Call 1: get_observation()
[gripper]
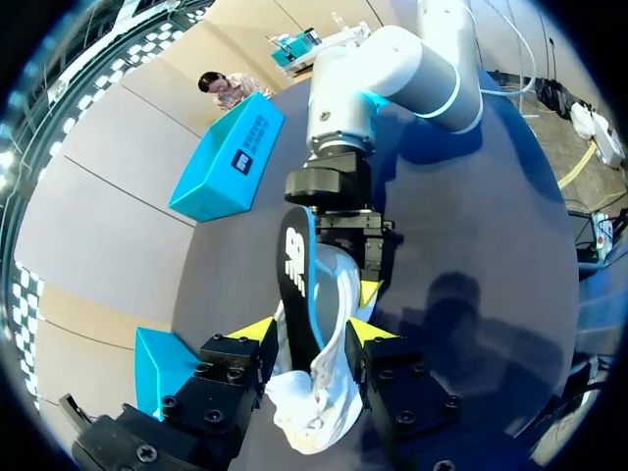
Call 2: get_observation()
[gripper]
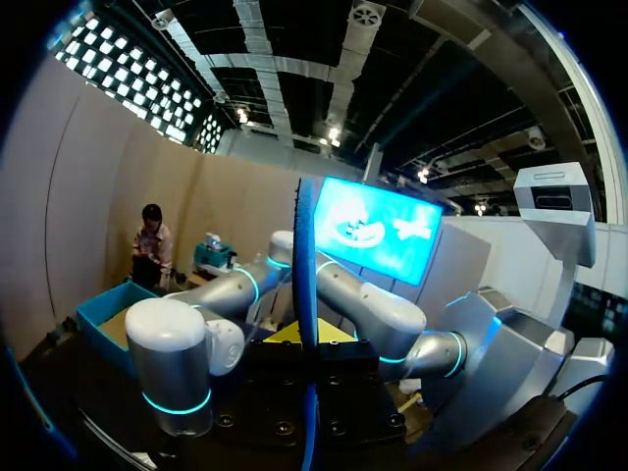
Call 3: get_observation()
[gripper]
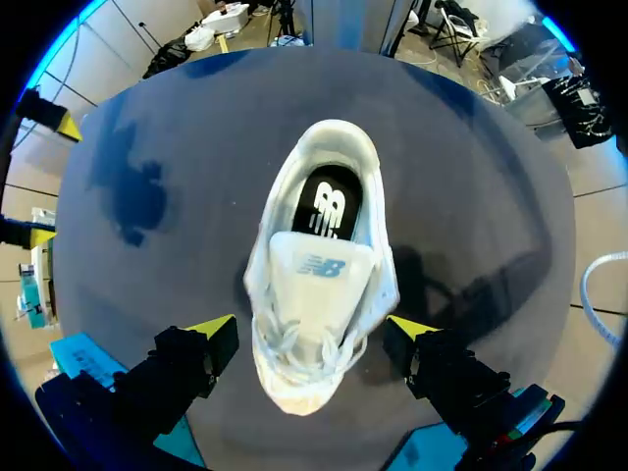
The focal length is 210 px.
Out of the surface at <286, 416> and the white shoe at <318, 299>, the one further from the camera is the surface at <286, 416>.
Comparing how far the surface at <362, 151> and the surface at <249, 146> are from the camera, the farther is the surface at <249, 146>.
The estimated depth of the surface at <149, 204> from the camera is 237 mm.
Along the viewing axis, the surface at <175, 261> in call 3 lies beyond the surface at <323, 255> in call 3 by 106 mm.
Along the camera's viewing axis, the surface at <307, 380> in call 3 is 139 mm out.
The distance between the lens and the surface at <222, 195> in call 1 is 438 mm.
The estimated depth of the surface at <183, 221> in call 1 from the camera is 1447 mm.
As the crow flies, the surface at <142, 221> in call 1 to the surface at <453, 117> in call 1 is 1697 mm.
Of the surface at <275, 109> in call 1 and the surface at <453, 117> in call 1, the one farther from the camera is the surface at <275, 109> in call 1.
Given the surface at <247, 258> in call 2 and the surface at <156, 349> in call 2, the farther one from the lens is the surface at <247, 258> in call 2.
